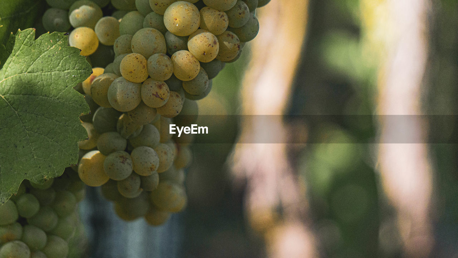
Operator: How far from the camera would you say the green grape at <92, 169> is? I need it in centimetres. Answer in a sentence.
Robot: The camera is separated from the green grape at <92, 169> by 22.7 cm.
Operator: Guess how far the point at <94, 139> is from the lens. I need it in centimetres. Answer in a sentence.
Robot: The point at <94, 139> appears at a camera distance of 23.8 cm.
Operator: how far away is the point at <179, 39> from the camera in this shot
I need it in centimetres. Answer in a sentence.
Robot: The depth of the point at <179, 39> is 21.8 cm.
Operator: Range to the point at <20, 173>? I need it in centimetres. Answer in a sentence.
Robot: From the viewpoint of this photo, the point at <20, 173> is 20.3 cm away.
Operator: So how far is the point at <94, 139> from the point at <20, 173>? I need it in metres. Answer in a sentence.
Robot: The direct distance between the point at <94, 139> and the point at <20, 173> works out to 0.042 m.
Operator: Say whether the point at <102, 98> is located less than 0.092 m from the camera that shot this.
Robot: no
